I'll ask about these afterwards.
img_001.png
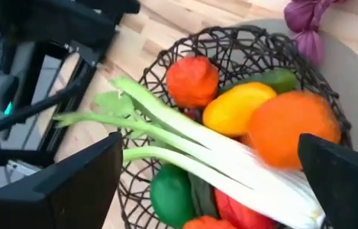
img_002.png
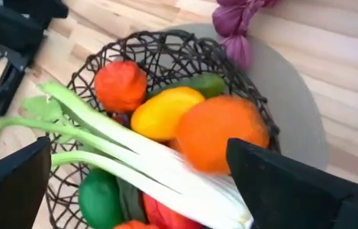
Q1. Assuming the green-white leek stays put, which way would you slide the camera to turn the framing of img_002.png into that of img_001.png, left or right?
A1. left

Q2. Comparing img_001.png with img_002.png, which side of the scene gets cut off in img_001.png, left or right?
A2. right

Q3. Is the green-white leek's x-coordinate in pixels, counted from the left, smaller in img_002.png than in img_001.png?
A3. yes

